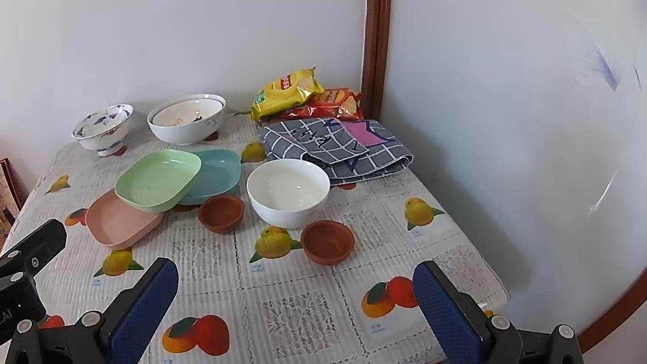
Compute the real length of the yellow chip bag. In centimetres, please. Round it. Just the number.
17
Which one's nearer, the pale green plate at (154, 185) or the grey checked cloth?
pale green plate
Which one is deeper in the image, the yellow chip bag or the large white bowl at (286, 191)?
yellow chip bag
